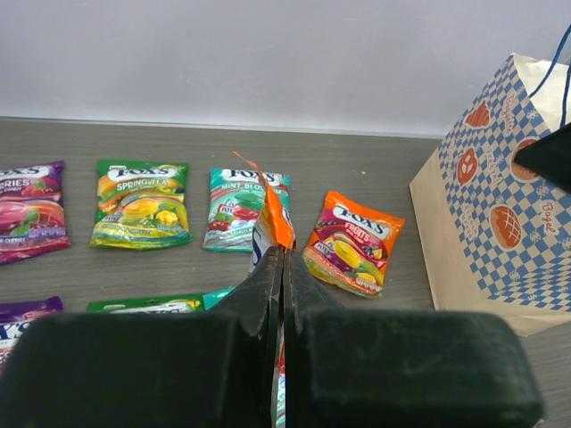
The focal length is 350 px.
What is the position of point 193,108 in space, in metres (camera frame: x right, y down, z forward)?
(-0.171, -0.198, 0.645)

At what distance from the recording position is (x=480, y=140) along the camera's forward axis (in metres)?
0.474

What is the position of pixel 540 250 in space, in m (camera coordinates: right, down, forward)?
(0.271, 0.037, 0.367)

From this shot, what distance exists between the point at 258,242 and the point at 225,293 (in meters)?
0.312

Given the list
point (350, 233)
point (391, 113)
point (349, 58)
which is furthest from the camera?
point (391, 113)

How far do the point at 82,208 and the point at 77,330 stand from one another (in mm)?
547

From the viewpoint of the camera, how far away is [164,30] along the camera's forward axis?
526 mm

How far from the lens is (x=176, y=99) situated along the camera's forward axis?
624 millimetres

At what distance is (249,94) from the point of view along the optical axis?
2.108ft

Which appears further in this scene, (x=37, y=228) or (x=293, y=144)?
(x=293, y=144)

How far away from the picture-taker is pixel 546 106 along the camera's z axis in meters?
0.502

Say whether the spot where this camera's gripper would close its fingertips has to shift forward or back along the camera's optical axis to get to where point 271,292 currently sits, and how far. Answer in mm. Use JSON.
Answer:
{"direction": "back", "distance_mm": 55}

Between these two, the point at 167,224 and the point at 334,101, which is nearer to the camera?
the point at 167,224

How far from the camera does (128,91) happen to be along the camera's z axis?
1.947 feet

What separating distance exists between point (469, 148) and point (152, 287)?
0.482 meters

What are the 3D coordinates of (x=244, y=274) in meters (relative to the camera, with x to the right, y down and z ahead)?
(-0.059, 0.084, 0.500)

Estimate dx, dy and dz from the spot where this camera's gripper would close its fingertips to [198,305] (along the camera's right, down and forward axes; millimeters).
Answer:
(-108, 97, 292)

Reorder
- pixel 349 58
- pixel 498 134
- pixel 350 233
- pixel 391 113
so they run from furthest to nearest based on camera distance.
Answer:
pixel 391 113
pixel 349 58
pixel 350 233
pixel 498 134

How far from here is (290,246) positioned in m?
0.144

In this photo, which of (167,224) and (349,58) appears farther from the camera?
(349,58)

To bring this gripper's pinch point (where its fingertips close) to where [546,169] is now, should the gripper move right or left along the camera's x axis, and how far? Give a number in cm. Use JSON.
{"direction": "right", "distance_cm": 21.2}

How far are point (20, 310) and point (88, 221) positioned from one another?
0.146 m

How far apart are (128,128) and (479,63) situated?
2.217 feet

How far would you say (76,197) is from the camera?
51.4 cm

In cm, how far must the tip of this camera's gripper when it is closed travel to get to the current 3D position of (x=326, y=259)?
36.9

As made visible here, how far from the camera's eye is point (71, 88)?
571 millimetres

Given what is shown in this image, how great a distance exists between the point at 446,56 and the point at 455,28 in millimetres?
53
